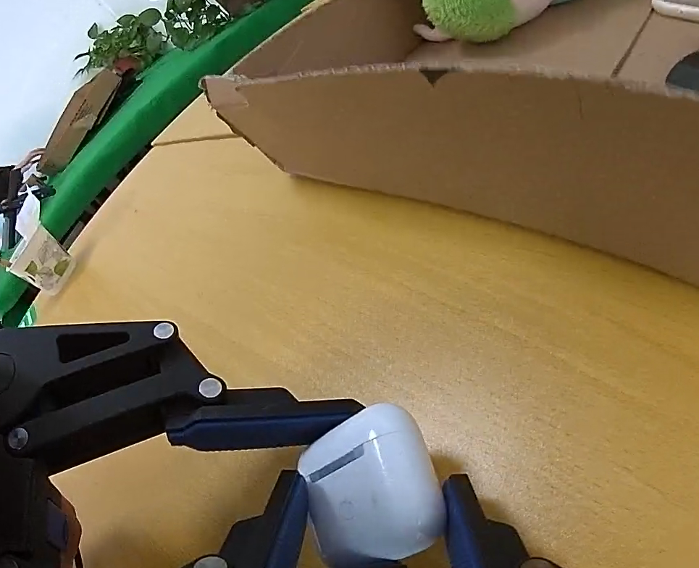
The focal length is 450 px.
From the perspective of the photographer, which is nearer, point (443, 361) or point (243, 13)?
point (443, 361)

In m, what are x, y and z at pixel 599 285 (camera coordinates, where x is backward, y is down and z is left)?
(-0.148, -0.003, -0.092)

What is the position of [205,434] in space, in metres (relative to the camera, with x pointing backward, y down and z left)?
(-0.118, 0.041, 0.042)

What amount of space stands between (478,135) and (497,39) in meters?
0.210

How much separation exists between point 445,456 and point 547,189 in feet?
0.326

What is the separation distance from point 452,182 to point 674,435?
12.9 cm

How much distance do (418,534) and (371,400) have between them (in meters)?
0.071

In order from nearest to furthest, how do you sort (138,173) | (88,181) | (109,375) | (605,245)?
1. (109,375)
2. (605,245)
3. (138,173)
4. (88,181)

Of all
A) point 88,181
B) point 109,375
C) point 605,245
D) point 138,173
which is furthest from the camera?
point 88,181

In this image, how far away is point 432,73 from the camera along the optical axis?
12.7 centimetres

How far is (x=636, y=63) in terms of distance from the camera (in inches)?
8.19

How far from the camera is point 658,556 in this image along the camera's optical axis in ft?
0.281

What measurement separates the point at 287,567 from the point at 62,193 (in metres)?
1.066

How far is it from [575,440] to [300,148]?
20.1cm

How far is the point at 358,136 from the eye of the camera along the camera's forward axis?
0.637 feet

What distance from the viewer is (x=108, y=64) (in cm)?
169.8

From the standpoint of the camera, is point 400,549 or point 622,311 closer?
point 400,549

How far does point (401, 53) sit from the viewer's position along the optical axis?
1.069 feet

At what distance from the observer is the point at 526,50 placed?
262 millimetres

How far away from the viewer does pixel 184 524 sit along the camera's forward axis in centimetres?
17.1

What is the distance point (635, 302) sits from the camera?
0.448 ft

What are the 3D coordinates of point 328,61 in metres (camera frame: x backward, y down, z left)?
(-0.297, -0.163, 0.017)

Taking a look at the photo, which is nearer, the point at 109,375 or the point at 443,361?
the point at 109,375
